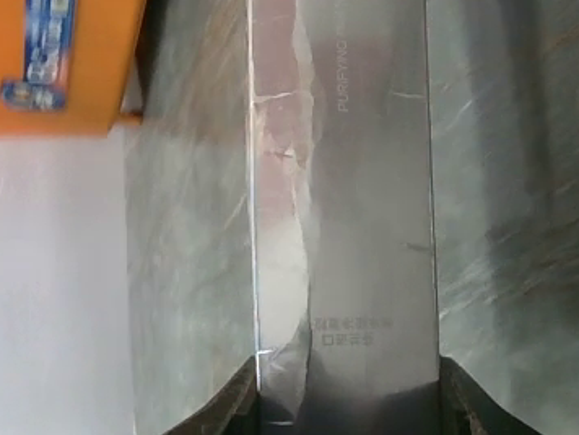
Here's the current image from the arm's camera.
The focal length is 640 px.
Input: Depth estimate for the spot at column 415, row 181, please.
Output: Approximately 12 centimeters
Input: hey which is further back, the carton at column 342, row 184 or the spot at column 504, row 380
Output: The spot at column 504, row 380
